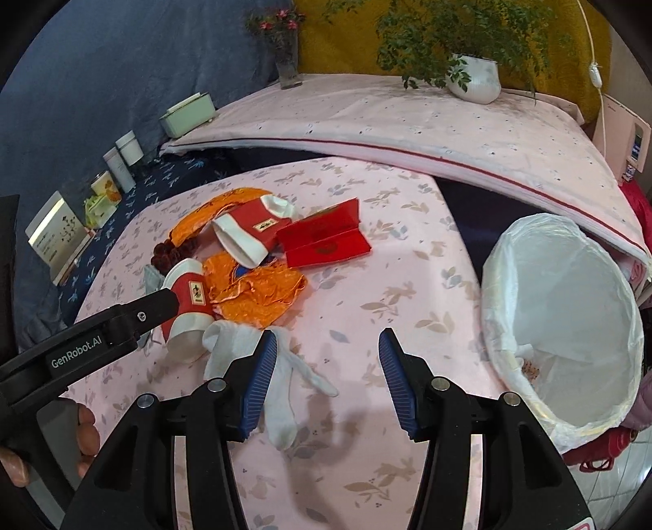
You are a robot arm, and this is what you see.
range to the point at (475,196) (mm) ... 374
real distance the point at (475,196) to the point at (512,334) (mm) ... 303
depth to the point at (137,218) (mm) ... 485
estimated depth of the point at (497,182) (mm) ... 278
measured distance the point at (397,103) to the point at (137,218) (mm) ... 689
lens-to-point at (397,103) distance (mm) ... 482
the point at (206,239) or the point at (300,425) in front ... point at (300,425)
